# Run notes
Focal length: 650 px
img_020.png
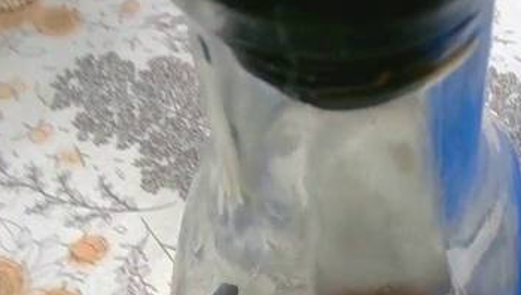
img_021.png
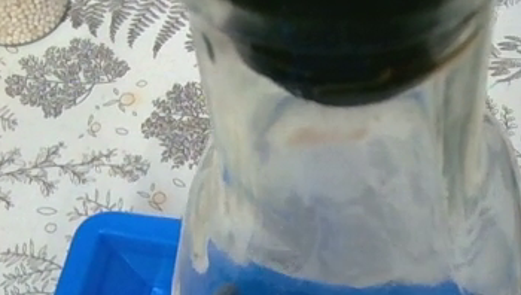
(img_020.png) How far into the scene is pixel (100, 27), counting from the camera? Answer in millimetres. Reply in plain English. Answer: Pixel (100, 27) is at a depth of 483 millimetres.
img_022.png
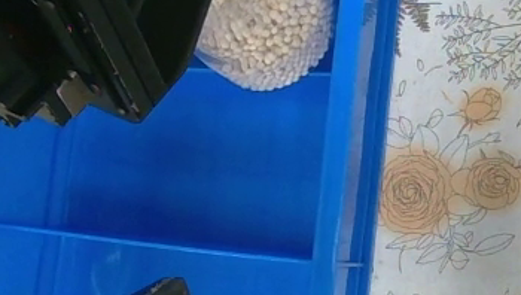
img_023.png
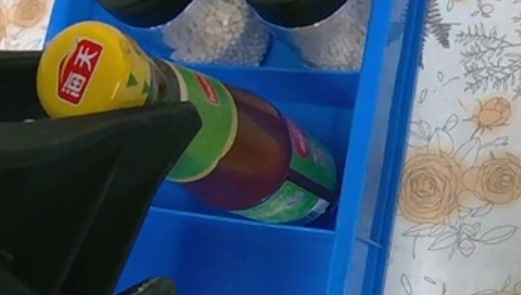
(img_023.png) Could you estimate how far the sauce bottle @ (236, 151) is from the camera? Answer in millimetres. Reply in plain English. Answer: The camera is separated from the sauce bottle @ (236, 151) by 252 millimetres.
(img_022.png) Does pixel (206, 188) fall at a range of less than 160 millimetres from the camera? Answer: Nope.
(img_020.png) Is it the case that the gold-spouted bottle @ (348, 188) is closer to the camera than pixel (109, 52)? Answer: Yep.
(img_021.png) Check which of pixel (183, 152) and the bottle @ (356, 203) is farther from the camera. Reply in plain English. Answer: Of pixel (183, 152) and the bottle @ (356, 203), the camera is farther from pixel (183, 152).
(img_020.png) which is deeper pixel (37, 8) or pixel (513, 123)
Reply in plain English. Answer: Of the two, pixel (37, 8) and pixel (513, 123), the farther is pixel (37, 8).
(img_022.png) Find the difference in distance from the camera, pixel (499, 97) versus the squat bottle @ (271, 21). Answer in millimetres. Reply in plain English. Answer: Measured from the camera, pixel (499, 97) sits behind the squat bottle @ (271, 21) by 64 millimetres.
